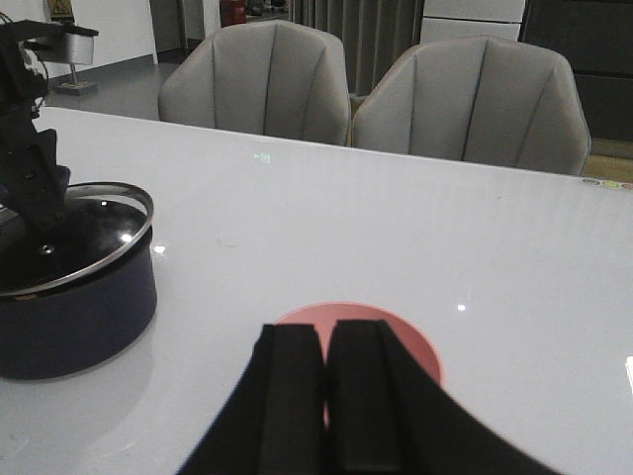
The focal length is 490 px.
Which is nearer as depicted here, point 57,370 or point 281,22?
point 57,370

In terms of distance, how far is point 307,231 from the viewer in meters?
0.632

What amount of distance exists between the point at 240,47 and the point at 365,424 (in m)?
1.241

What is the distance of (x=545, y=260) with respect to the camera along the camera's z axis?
0.581 metres

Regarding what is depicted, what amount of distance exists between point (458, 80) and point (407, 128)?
0.149 metres

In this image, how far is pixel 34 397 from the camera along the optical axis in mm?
385

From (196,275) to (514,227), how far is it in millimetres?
418

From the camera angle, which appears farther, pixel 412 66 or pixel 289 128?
pixel 289 128

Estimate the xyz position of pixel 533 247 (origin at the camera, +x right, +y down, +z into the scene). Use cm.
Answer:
(27.2, 2.7, 60.6)

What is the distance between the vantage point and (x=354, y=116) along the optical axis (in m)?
1.083

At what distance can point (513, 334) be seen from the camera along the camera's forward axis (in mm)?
466

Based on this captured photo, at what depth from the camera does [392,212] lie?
0.684 metres

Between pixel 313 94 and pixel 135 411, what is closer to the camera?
pixel 135 411

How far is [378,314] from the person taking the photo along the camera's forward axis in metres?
0.401

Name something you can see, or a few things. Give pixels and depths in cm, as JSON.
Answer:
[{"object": "pink bowl", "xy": [420, 346], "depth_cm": 37.2}, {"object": "pot", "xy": [74, 308], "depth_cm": 37.4}]

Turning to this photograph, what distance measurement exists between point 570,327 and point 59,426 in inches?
17.90

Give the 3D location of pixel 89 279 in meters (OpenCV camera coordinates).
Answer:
(-0.172, 0.041, 0.377)

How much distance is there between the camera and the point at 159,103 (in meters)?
1.187
